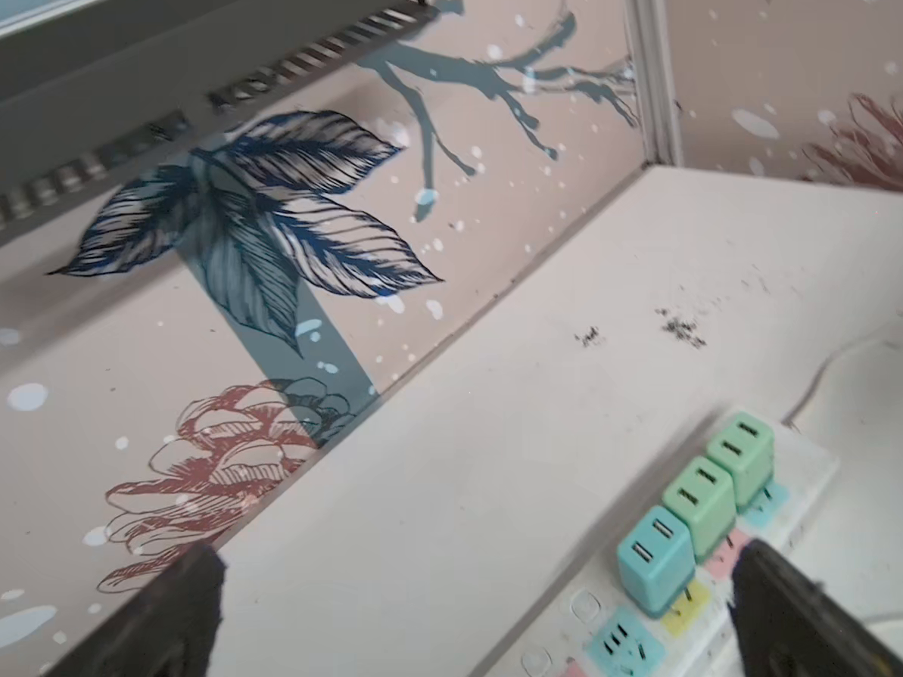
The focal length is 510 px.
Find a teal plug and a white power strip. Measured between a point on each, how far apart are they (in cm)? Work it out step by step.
Teal plug: at (657, 556), depth: about 28.6 cm
White power strip: at (687, 647), depth: about 28.7 cm
Difference in the image plane: about 5.2 cm
Depth difference = 28.7 - 28.6 = 0.1 cm
Straight-line distance = sqrt(difference in the image plane^2 + depth difference^2) = sqrt(5.2^2 + 0.1^2) = 5.2 cm
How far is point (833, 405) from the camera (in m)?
0.399
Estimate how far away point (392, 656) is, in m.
0.365
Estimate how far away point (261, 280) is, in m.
0.517
